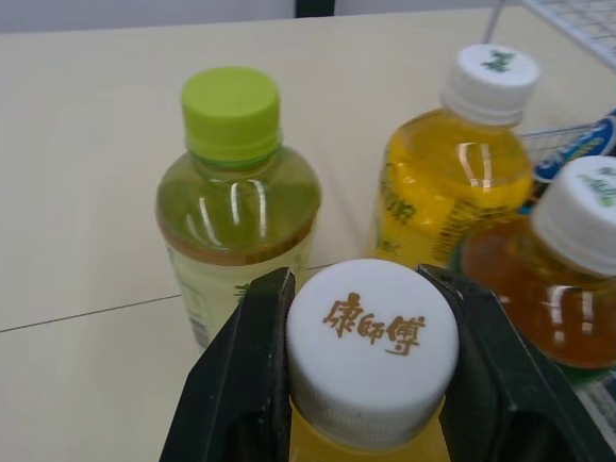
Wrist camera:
**Question:** Can you tell me whether the surface at (35, 317) or the surface at (212, 394) is closer to the camera?
**Answer:** Looks like the surface at (212, 394).

**Question:** What's the depth to the surface at (348, 408) (mm)?
**Answer:** About 66 millimetres from the camera.

**Question:** Pick the nearer of the surface at (259, 365) and the surface at (220, 214).
**Answer:** The nearer one is the surface at (259, 365).

**Question:** How far off is the surface at (452, 303) from whoever took this picture (mm)?
**Answer:** I'd estimate 78 millimetres.

**Question:** What is the depth value of the surface at (525, 322) (mm)?
**Answer:** Estimated at 116 millimetres.

**Question:** I'd like to know the distance between the surface at (220, 214) and the surface at (212, 394). (Unit: mm)
**Answer:** ~85 millimetres

**Question:** Between the surface at (525, 322) and the surface at (259, 365), how far is it (mm)?
**Answer:** About 88 millimetres.

